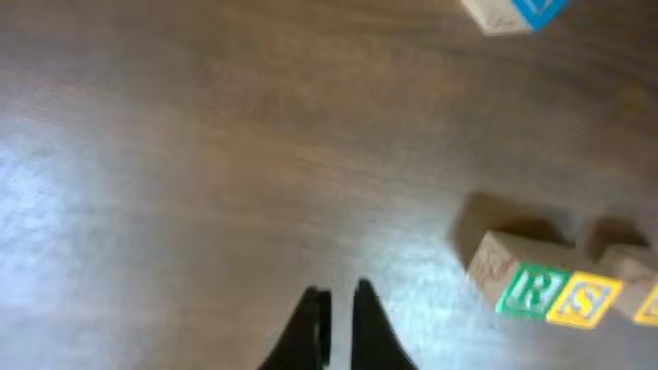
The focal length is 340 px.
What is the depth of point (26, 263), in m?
0.170
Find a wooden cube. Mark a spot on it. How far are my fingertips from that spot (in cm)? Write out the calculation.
Where the fingertips would meet: pixel (326, 303), depth ≈ 9.5 cm
Wooden cube: pixel (542, 284), depth ≈ 16.7 cm
Forward = object depth - fingertip depth = 16.7 - 9.5 = 7.2 cm
Right of the fingertips ≈ 10.9 cm
Down from the fingertips ≈ 1.6 cm
Straight-line distance = √(forward² + right² + down²) = √(7.2² + 10.9² + 1.6²) = 13.2 cm
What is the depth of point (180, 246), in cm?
17.5
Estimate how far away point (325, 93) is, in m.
0.152
